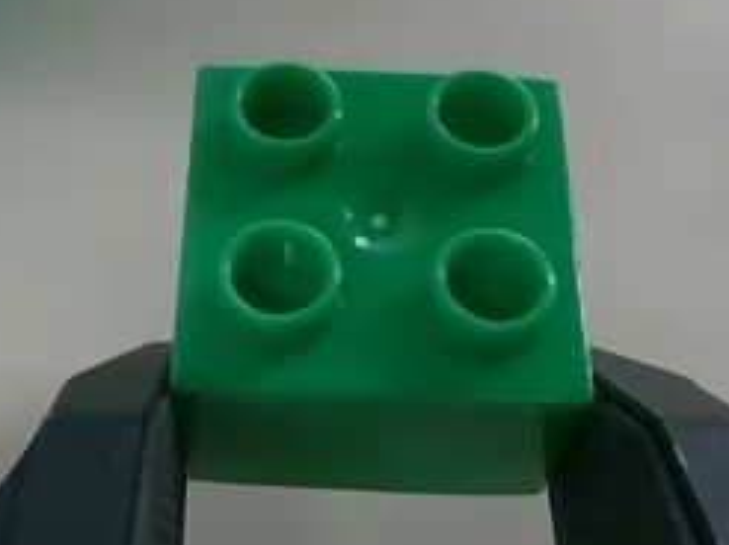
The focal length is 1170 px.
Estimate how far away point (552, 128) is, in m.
0.10
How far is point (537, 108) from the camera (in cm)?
9.9
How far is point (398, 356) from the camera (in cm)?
8.9
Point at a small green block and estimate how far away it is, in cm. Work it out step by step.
Pixel: (371, 253)
Opposite edges: (378, 490), (396, 73)
Size in the image = sqrt((396 - 378)**2 + (490 - 73)**2) = 417 px
Real size ~ 3.6 cm
Distance from the camera = focal length * real size / size in the image = 1170 * 3.6 / 417 = 10.1 cm
